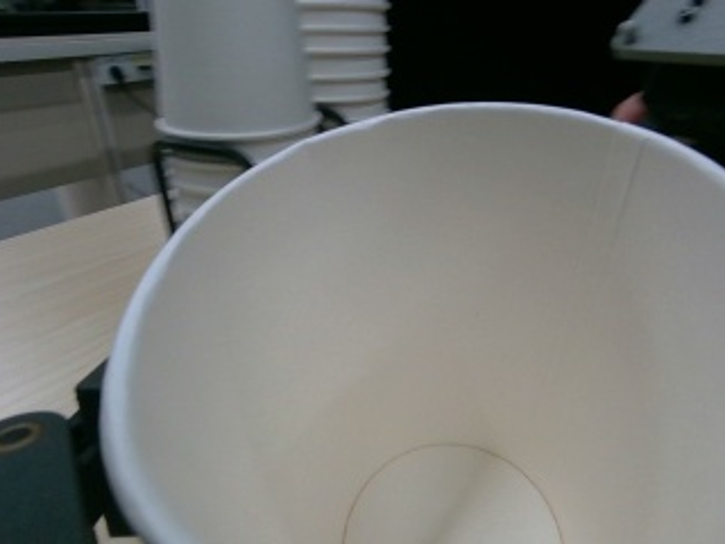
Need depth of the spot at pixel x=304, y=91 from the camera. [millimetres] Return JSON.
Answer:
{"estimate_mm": 264}
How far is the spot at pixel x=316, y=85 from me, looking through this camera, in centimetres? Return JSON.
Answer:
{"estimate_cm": 31.2}
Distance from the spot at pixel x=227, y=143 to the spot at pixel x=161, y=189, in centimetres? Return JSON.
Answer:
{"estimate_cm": 6.1}
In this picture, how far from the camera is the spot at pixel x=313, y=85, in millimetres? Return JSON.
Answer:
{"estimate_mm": 312}
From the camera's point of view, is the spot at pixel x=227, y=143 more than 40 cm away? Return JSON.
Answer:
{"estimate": false}
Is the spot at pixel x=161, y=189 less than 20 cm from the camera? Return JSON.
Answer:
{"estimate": false}
